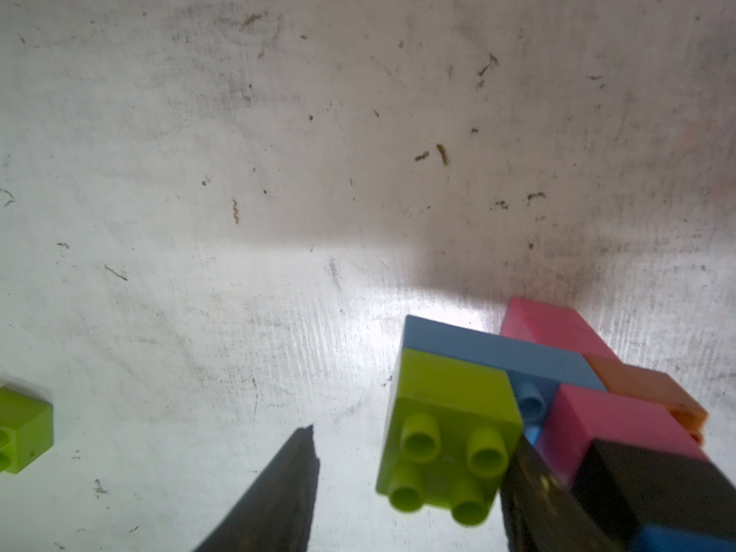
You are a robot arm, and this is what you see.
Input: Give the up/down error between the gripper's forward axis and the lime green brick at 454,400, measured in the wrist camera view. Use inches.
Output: 1 in up.
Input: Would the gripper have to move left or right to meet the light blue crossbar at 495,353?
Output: Right.
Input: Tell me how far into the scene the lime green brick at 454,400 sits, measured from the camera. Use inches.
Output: 3 in.
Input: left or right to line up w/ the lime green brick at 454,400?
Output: Right.
